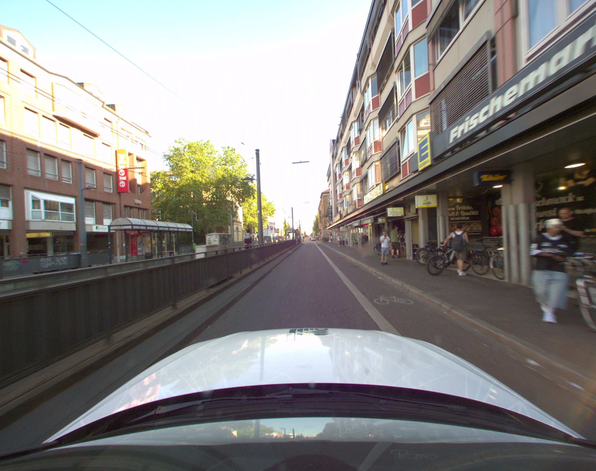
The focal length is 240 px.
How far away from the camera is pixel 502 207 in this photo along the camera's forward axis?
20.6 ft

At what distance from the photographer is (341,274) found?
9.65 metres

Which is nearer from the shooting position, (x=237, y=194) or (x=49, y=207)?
(x=49, y=207)

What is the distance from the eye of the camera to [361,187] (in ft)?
71.5

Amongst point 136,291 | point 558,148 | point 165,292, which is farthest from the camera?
point 558,148

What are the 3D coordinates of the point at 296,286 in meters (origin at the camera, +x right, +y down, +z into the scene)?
(-0.02, 1.56, 7.46)

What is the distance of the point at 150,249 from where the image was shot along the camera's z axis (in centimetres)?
2042

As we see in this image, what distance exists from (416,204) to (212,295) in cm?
817

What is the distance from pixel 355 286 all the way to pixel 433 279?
235 centimetres

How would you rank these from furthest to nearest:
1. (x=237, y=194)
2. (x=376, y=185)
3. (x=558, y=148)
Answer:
(x=237, y=194)
(x=376, y=185)
(x=558, y=148)

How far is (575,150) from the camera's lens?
5.07 m

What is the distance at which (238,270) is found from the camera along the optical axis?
834 cm

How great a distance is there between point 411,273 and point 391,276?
855 millimetres

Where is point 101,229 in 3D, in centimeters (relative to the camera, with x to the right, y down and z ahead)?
(-2113, -59, 2668)

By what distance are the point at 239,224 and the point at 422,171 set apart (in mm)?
59977

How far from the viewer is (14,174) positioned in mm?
19131

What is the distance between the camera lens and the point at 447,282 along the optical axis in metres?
6.67

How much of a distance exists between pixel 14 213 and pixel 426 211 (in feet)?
94.2

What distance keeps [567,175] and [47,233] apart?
34153mm

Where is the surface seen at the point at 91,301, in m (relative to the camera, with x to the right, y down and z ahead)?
(-2.37, 0.75, 2.84)

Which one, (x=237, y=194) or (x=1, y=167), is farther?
(x=237, y=194)

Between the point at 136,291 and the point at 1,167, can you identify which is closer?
the point at 136,291

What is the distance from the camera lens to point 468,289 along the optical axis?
5.76 metres
